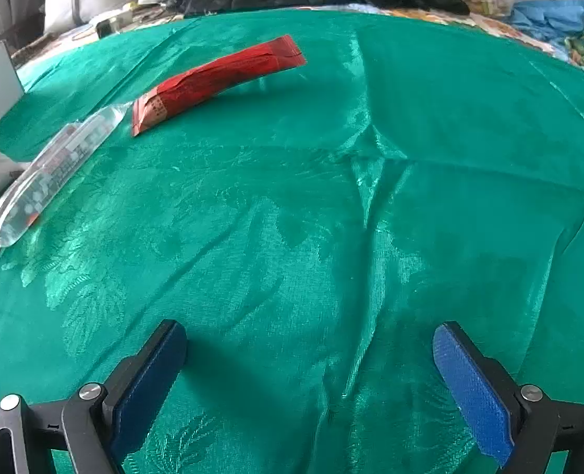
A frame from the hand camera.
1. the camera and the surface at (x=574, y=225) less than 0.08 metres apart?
No.
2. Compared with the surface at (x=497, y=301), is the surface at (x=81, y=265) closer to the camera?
No.
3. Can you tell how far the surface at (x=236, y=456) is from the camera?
0.092 metres.
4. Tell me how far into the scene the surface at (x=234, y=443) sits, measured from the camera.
0.095 metres.
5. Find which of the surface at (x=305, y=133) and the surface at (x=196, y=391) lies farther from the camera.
The surface at (x=305, y=133).
